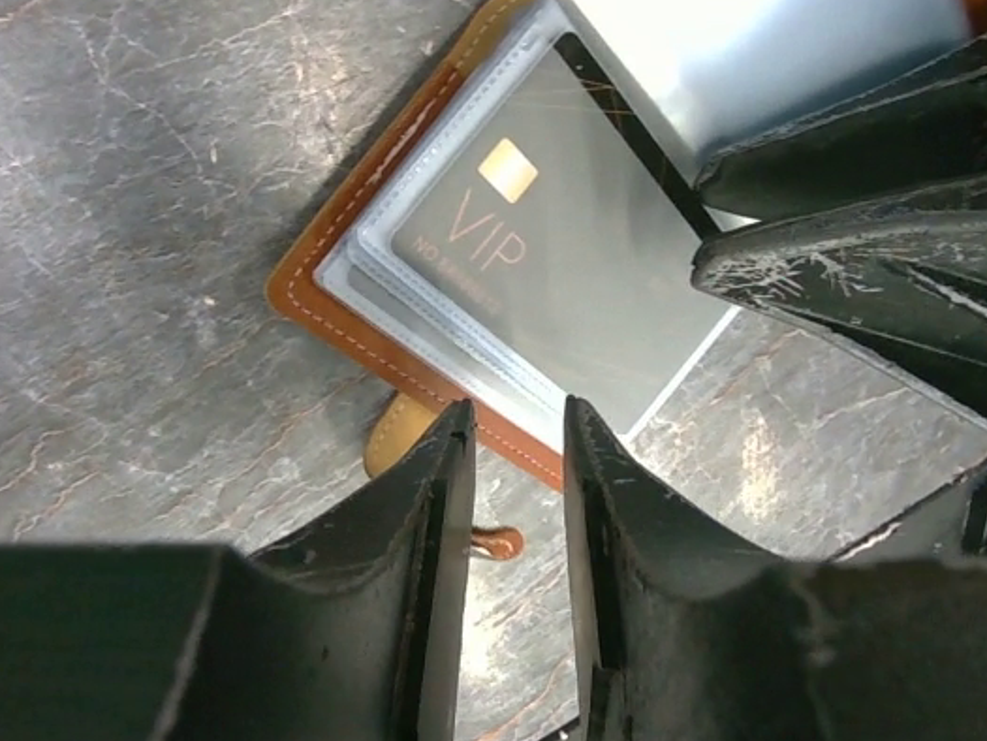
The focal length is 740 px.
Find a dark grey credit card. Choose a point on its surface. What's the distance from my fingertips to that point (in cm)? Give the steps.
Where the fingertips would meet: pixel (516, 421), depth: about 14.9 cm
Dark grey credit card: pixel (549, 232), depth: about 15.5 cm
Forward = object depth - fingertip depth = 15.5 - 14.9 = 0.6 cm
Right of the fingertips: about 0.7 cm
Down from the fingertips: about -3.9 cm
Distance = sqrt(forward^2 + right^2 + down^2) = sqrt(0.6^2 + 0.7^2 + (-3.9)^2) = 4.0 cm
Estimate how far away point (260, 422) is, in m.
0.153
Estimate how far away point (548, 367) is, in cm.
16.9
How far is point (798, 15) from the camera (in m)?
0.150
